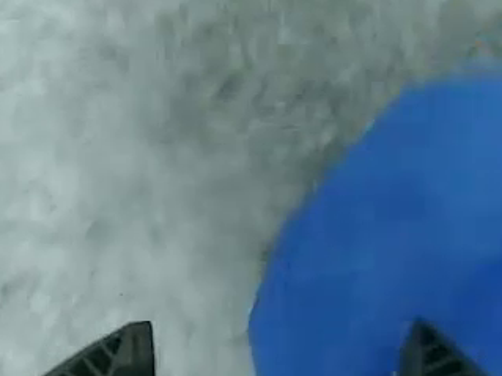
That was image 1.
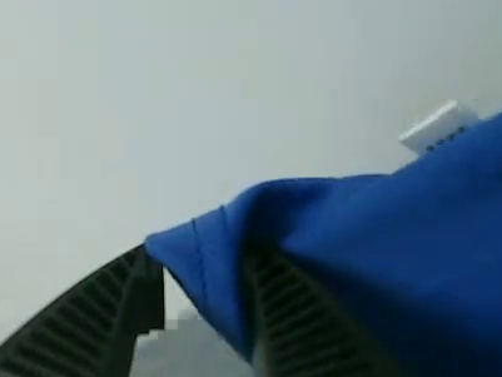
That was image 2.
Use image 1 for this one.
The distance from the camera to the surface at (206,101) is 19 cm.
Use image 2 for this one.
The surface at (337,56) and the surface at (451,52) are 11 cm apart.
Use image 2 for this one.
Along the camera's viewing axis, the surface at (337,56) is 53 cm out.
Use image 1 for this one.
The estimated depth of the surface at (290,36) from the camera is 19 cm.
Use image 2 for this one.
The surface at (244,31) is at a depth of 50 cm.
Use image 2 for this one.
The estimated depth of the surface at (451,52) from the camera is 55 cm.
